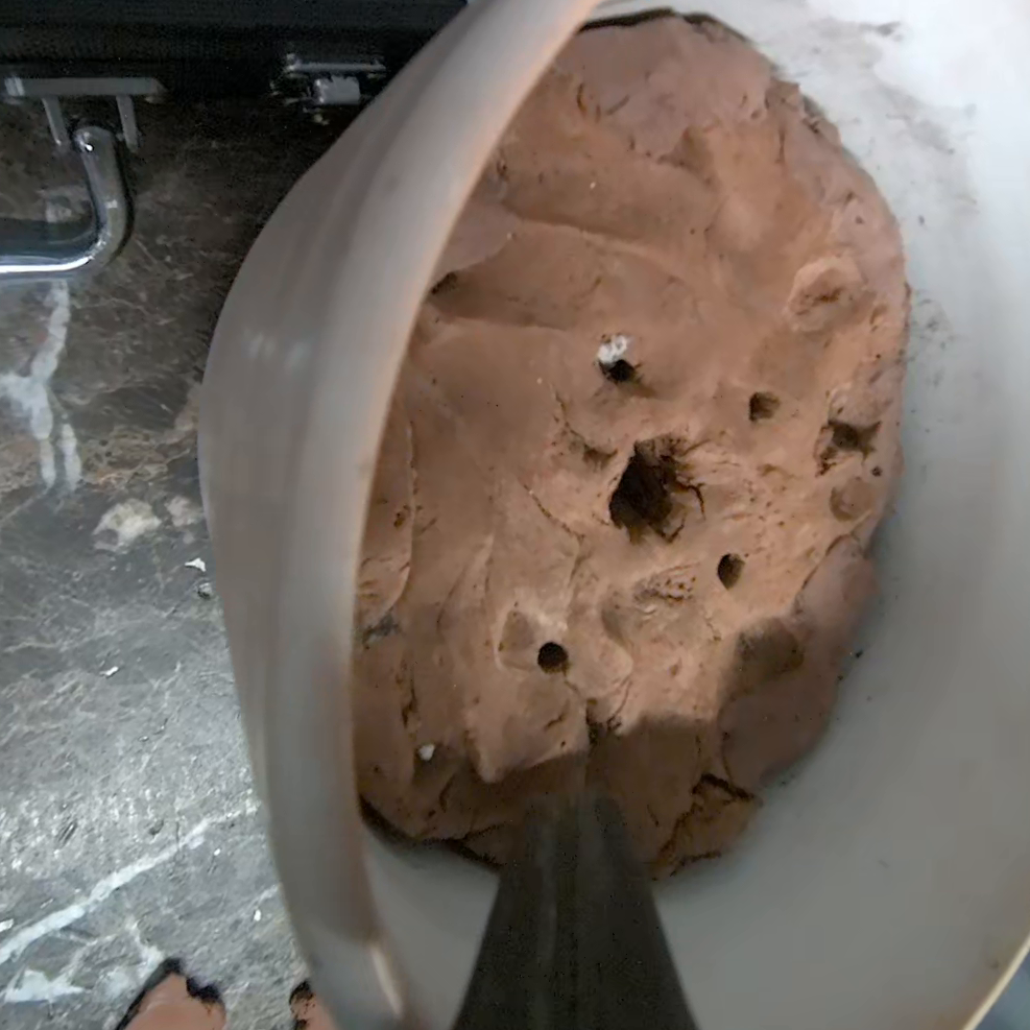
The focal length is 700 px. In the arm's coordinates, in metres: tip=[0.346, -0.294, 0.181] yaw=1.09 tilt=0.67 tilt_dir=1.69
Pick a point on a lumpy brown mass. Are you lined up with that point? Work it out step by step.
Lumpy brown mass: at (686, 530)
Going straight down, the gripper lands at: (470, 719)
Offset right in the image ≈ 0.042 m
Offset up in the image ≈ 0.028 m
Image right, in the arm's axes = (cos(yaw), sin(yaw)) = (cos(1.09), sin(1.09)) = (0.462, 0.887)
Image up, in the arm's axes = (-sin(yaw), cos(yaw)) = (-0.887, 0.462)
Move = offset right · image right + offset up · image up = 0.042 · (0.462, 0.887) + 0.028 · (-0.887, 0.462) = (-0.005, 0.050) m
New position = tip + move = (0.346, -0.294) + (-0.005, 0.050) = (0.341, -0.244) m
Distance to move = √((-0.005)² + 0.050²) = 0.050 m
Lined up (within 0.02 m)? 0.050 ≥ 0.02, so no
